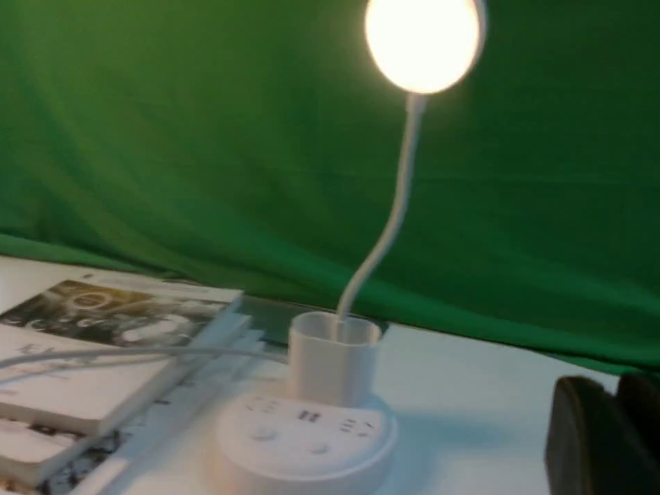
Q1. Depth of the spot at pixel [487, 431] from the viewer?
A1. ~21.1 inches

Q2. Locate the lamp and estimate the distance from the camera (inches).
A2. [305, 441], 17.6 inches

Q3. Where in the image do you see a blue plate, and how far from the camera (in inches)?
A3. The camera can't see the blue plate from here.

